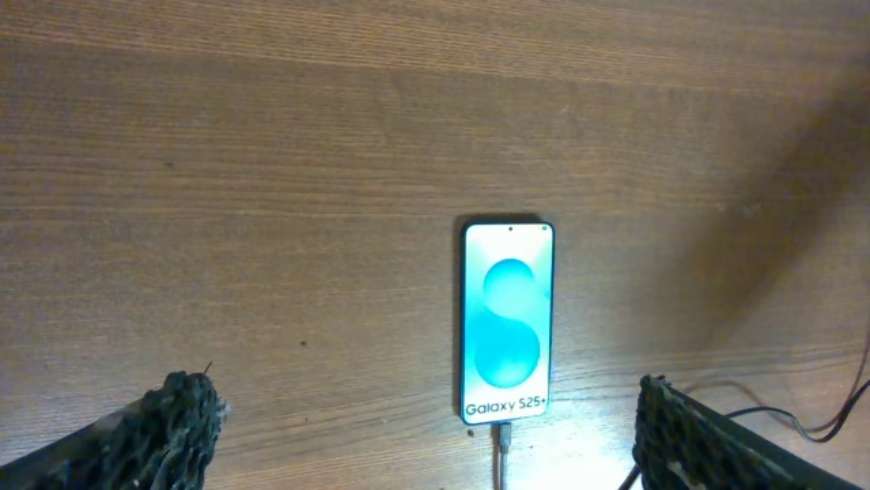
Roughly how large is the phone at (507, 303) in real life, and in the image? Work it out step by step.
Actual span ≈ 15.6 cm
Edges: (506, 420), (508, 224)
Span in pixels = √((508 − 506)² + (420 − 224)²) = 196 px
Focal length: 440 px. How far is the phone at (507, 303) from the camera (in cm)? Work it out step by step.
Depth = focal length × actual span ÷ span in pixels = 440 × 15.6 ÷ 196 = 35.0 cm
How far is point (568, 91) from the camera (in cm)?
35.0
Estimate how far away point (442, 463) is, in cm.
34.8
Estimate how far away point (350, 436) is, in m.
0.325
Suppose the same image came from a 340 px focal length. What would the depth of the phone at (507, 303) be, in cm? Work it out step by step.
Depth = focal length × actual span ÷ span in pixels = 340 × 15.6 ÷ 196 = 27.1 cm
